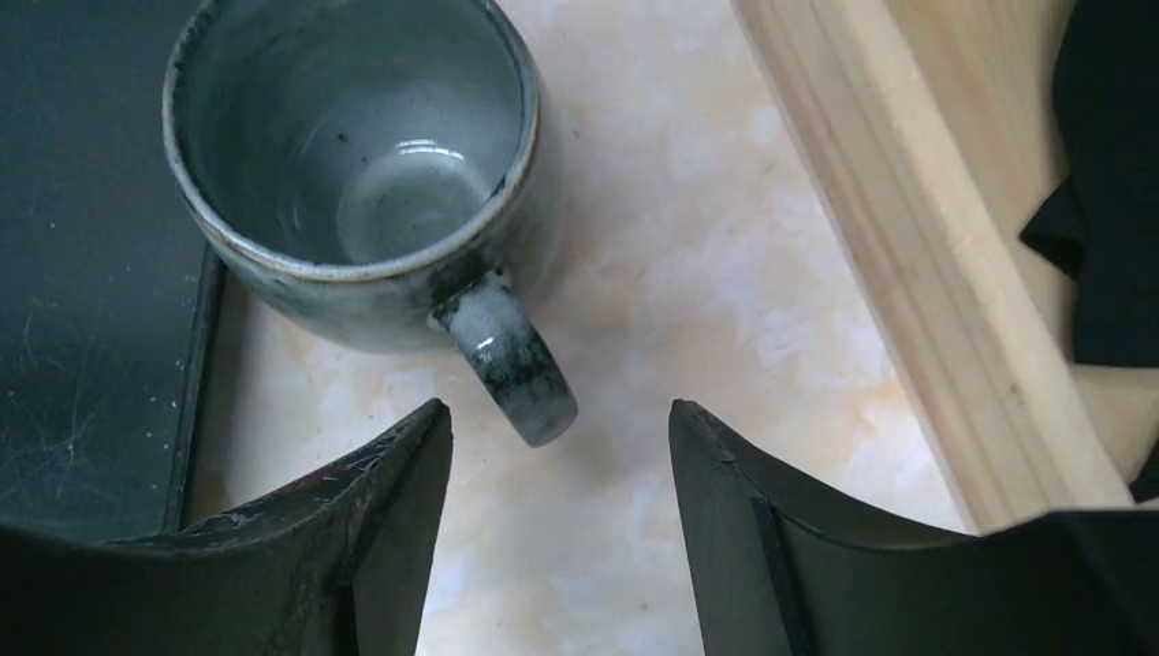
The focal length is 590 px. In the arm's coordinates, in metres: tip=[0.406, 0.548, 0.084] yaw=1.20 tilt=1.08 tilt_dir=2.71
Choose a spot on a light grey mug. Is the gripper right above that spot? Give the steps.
Light grey mug: at (364, 142)
Where the gripper would land: (564, 413)
Error right in the image ≈ -0.063 m
Error up in the image ≈ 0.088 m
Image right, in the arm's axes = (cos(yaw), sin(yaw)) = (cos(1.20), sin(1.20)) = (0.362, 0.932)
Image up, in the arm's axes = (-sin(yaw), cos(yaw)) = (-0.932, 0.362)
Move = error right × image right + error up × image up = -0.063 × (0.362, 0.932) + 0.088 × (-0.932, 0.362) = (-0.105, -0.027) m
Target = tip + move = (0.406, 0.548) + (-0.105, -0.027) = (0.301, 0.521) m
Distance to move = √((-0.105)² + (-0.027)²) = 0.108 m
Lined up (within 0.02 m)? 0.108 ≥ 0.02, so no
